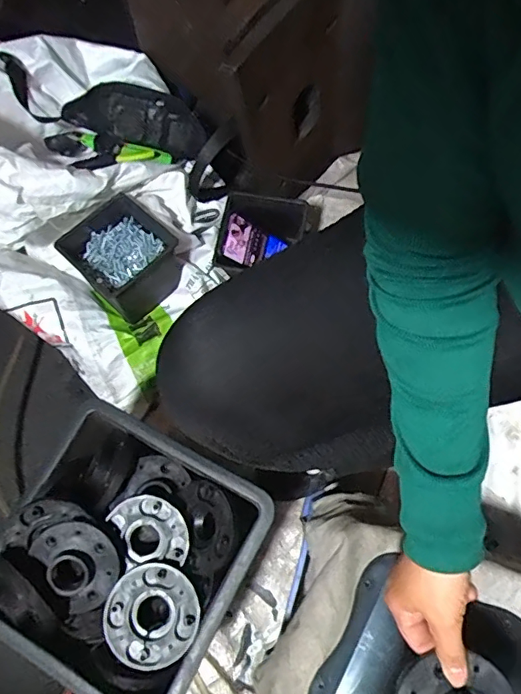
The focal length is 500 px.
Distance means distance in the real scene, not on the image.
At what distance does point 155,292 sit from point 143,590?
1.381ft

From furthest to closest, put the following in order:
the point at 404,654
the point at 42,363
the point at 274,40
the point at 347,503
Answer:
the point at 42,363 → the point at 274,40 → the point at 347,503 → the point at 404,654

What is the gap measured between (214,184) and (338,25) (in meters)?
0.30

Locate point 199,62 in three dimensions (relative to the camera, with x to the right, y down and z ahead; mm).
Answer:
(-90, -422, 747)

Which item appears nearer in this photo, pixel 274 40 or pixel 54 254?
pixel 274 40

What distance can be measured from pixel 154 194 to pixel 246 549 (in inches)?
20.97

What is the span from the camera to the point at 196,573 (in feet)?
1.82

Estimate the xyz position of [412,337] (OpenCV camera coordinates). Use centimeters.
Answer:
(10.9, -0.7, 36.0)

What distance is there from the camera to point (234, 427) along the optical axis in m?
0.40

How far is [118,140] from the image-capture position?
72.5 centimetres

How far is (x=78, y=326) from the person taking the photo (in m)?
0.76

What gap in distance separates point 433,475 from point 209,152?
0.56 metres

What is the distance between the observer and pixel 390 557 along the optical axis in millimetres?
510

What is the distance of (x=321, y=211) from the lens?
0.91m

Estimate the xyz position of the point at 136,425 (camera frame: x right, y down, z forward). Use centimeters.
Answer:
(-14.5, 9.2, 58.7)

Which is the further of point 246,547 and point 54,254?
point 54,254

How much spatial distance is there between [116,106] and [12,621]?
26.35 inches

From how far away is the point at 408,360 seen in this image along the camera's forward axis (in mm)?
365

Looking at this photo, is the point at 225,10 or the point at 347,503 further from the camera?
the point at 225,10

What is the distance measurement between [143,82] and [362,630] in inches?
31.78

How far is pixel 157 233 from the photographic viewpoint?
752 mm

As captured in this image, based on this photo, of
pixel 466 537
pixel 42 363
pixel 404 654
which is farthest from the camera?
pixel 42 363

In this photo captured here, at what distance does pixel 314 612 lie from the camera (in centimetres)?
50.0
